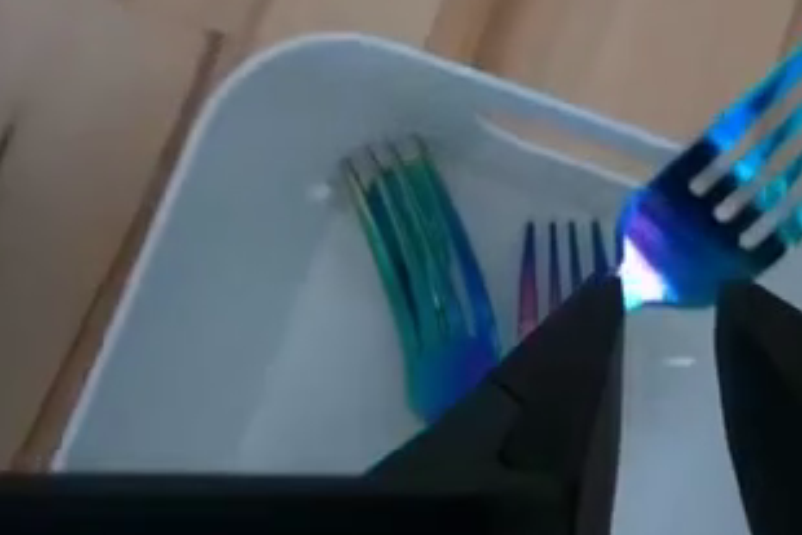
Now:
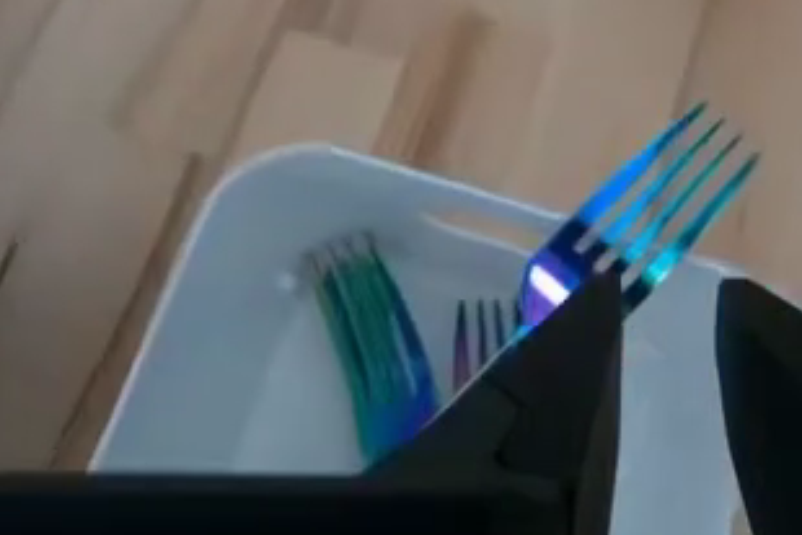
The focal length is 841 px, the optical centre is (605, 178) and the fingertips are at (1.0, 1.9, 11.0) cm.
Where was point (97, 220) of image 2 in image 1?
[104, 103]
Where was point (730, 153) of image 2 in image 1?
out of view
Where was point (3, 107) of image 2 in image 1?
out of view
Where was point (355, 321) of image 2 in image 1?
[404, 243]
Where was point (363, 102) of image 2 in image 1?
out of view
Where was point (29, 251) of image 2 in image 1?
[27, 136]
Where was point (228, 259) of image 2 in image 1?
[245, 165]
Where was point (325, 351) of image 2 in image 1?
[367, 274]
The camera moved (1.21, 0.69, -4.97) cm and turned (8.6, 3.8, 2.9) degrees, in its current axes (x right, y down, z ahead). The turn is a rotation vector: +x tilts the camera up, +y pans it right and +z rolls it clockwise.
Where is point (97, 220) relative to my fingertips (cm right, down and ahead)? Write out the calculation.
Match in image 1: (104, 103)
Lens distortion: small
With the camera's turn undone = (104, 103) rotated by (-8.6, -3.8, -2.9) degrees = (25, 257)
Disparity in x = 25 - 97 = -72 px
Pixels from centre = 25 - 605 = -580 px
Depth = (focal length * move right - pixels from centre * move ahead) / disparity = (841 * 1.21 - (-580) * (-4.97)) / (-72) = (1017.61 - 2882.6) / (-72) = -1864.99 / (-72) = 25.9 cm
Right of the camera ≈ -15.9 cm
Down from the camera ≈ 1.3 cm
Offset = (right, down, depth) - fingertips = (-15.9, 1.3, 25.9) - (1.0, 1.9, 11.0) = (-16.9, -0.6, 14.9) cm
Is that point where the fingertips would close? no
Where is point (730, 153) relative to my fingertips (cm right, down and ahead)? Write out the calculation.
Match in image 1: out of view, so can't triangulate
Estimated depth ≈ 29.4 cm
Right of the camera = (x - centre x) * depth / focal length = (730 - 605) * 29.4 / 841 = 4.4 cm
Down from the camera = (y - centre y) * depth / focal length = (153 - 178) * 29.4 / 841 = -0.9 cm
Offset = (right, down, depth) - fingertips = (4.4, -0.9, 29.4) - (1.0, 1.9, 11.0) = (3.4, -2.8, 18.4) cm
Is that point where the fingertips would close? no
